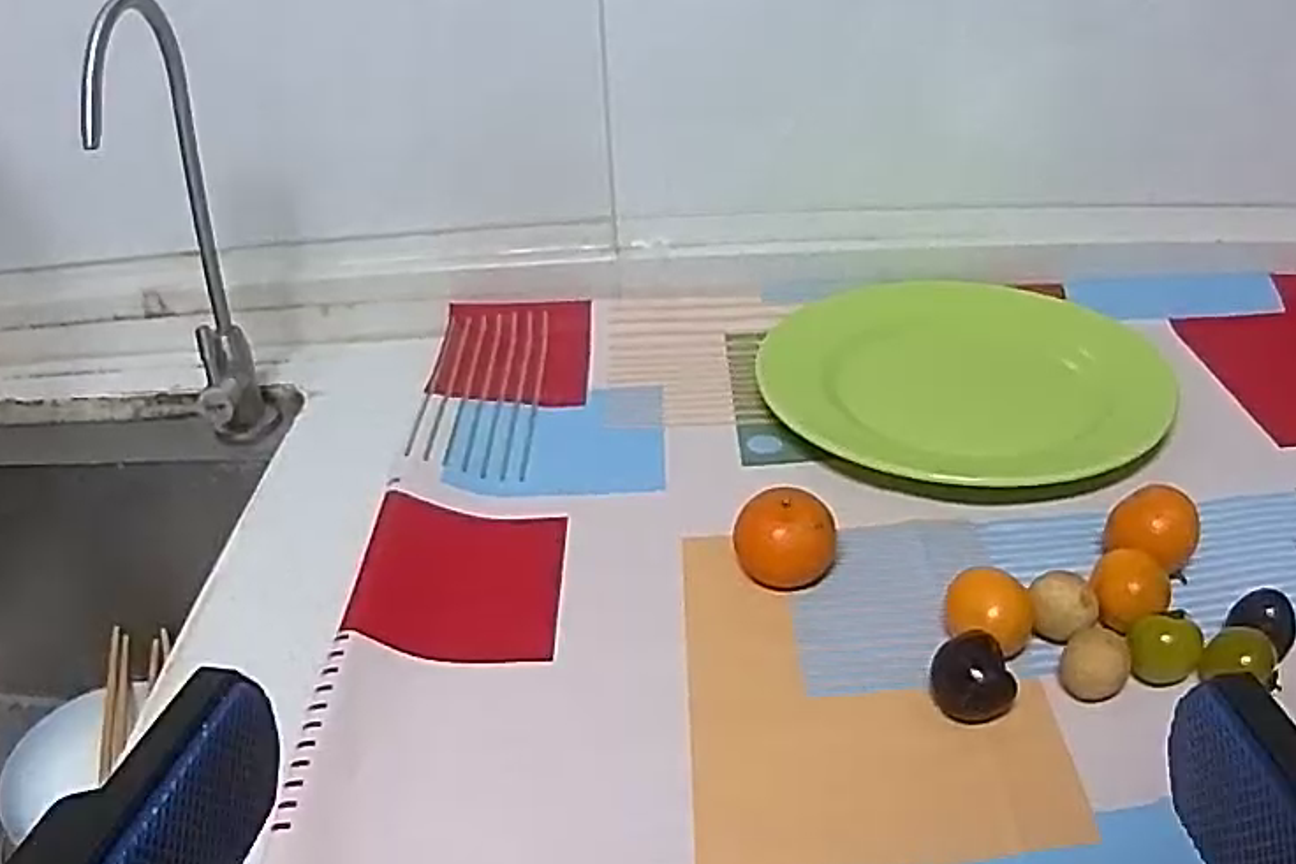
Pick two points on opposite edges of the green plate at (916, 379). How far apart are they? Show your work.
Actual size ≈ 21.1 cm
Edge pixels: (759, 385), (1175, 385)
Apparent size = 1175 - 759 = 416 px
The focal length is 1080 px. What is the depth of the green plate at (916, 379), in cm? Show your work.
Distance = focal length · actual size / apparent size = 1080 · 21.1 / 416 = 54.8 cm
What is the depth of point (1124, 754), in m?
0.33
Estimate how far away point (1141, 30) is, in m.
0.58
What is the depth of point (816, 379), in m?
0.54
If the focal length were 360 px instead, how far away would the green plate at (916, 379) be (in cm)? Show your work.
Distance = focal length · actual size / apparent size = 360 · 21.1 / 416 = 18.3 cm
